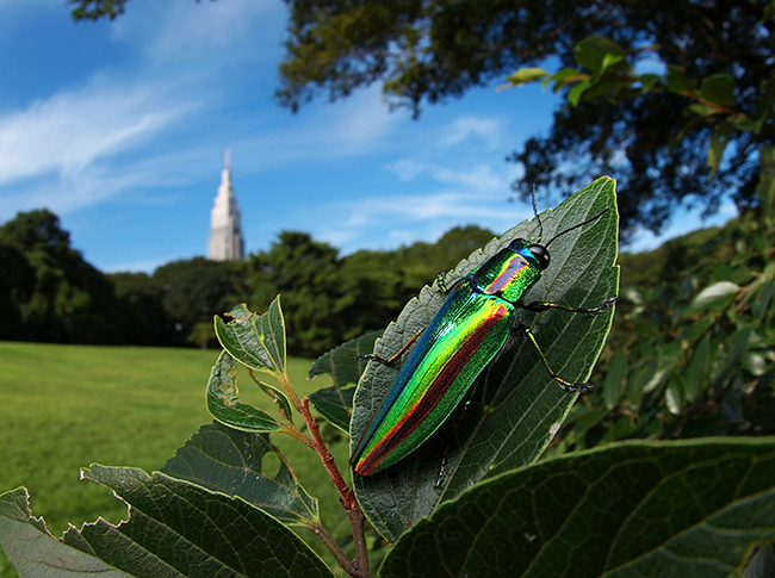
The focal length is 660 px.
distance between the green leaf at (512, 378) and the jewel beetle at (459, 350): 8 millimetres
